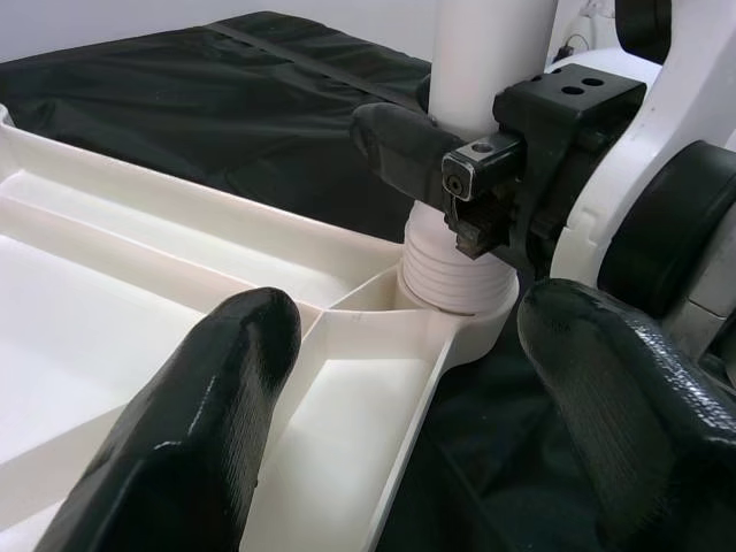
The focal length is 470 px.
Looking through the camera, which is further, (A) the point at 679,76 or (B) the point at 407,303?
(B) the point at 407,303

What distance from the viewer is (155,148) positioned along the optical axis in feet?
1.117

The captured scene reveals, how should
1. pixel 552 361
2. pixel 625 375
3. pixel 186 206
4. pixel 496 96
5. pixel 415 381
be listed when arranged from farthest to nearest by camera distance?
1. pixel 186 206
2. pixel 415 381
3. pixel 496 96
4. pixel 552 361
5. pixel 625 375

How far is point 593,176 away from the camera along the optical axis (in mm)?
107

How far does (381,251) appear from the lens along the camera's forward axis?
8.57 inches

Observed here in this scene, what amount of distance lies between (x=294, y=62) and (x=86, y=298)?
0.365 metres

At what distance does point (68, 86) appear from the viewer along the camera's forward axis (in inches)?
15.87

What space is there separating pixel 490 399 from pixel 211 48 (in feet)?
1.576

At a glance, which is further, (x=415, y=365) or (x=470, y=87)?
(x=415, y=365)

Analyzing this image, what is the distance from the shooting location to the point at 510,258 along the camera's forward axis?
0.462 feet

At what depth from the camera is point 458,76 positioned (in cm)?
13.9

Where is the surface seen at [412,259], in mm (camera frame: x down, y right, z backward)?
(-6, 16, -190)

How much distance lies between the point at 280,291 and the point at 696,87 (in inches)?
3.78

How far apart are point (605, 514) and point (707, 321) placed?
53mm

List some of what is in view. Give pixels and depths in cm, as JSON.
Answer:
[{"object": "ribbed socket", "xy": [454, 289], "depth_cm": 18.3}]

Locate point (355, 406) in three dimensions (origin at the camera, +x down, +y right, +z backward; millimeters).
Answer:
(49, -6, -177)

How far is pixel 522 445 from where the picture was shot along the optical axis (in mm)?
179

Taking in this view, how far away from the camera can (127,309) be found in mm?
208
